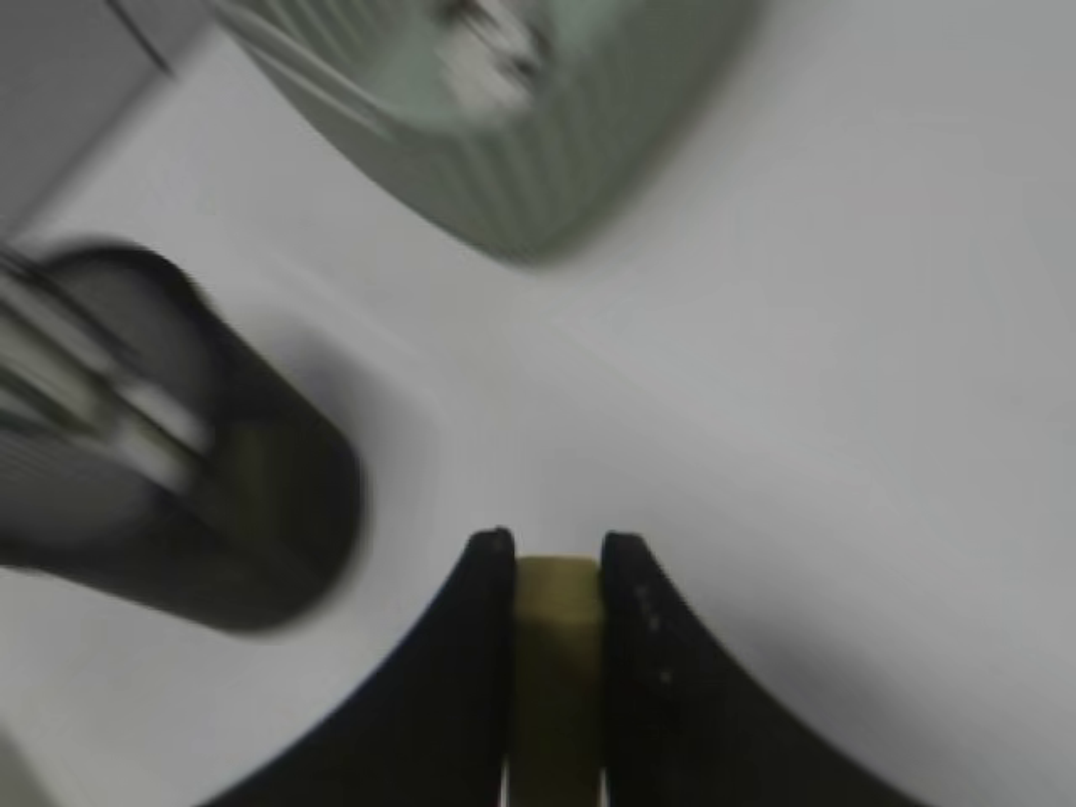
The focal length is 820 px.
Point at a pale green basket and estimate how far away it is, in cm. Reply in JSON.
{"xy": [518, 189], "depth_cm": 25.6}
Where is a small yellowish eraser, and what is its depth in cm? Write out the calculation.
Pixel: (555, 648)
Opposite edges: (515, 681), (601, 681)
Apparent span = 601 - 515 = 86 px
Real span ≈ 1.0 cm
Distance from the camera = focal length × real span / apparent span = 820 × 1.0 / 86 = 9.5 cm
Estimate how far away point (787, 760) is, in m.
0.067
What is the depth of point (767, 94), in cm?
31.1
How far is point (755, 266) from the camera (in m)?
0.288
